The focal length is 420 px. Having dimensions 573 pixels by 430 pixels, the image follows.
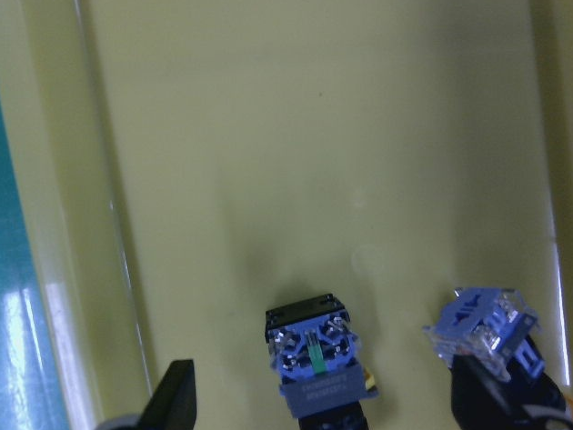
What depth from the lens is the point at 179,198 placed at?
18.5cm

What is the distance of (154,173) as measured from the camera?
18.3 cm

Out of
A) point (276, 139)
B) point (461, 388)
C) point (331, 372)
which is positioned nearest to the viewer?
point (461, 388)

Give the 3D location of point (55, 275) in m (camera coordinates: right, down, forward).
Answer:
(-0.084, 0.022, 0.155)

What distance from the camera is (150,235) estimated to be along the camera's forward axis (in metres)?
0.18

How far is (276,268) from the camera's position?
0.629ft

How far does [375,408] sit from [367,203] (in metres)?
0.10

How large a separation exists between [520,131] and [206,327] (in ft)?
0.57

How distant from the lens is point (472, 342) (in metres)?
0.17

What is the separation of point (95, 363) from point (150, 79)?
0.382 ft

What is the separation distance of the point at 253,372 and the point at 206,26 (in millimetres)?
155

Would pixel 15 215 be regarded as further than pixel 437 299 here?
No

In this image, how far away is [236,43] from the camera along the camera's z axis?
0.18 metres

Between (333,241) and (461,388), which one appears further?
(333,241)

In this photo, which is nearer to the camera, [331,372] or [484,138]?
[331,372]

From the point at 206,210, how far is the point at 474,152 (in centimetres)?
12.7

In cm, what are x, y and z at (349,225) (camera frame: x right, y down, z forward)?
(2.9, 0.5, 19.4)

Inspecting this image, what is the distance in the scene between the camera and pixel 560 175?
0.20 meters

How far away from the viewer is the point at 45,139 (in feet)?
0.50

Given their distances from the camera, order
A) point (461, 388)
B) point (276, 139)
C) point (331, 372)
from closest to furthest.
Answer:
point (461, 388) < point (331, 372) < point (276, 139)

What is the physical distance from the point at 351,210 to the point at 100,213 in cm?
10.8

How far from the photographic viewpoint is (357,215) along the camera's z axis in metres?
0.19

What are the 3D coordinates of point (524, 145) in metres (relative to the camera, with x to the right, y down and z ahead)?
(0.114, -0.033, 0.201)
